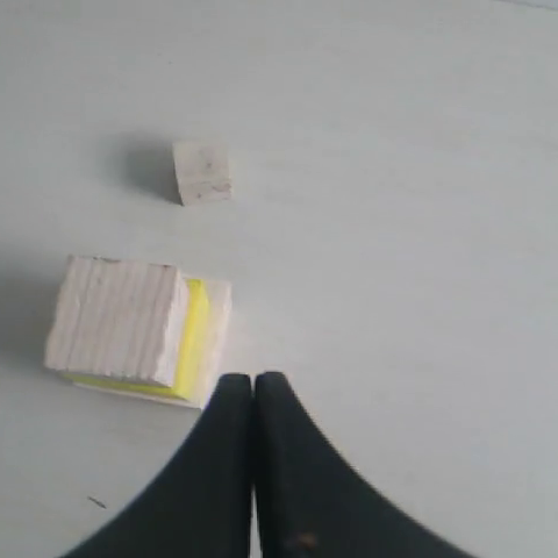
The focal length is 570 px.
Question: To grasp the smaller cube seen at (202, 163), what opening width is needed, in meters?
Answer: ~0.039m.

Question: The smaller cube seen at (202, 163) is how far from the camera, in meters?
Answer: ~0.419m.

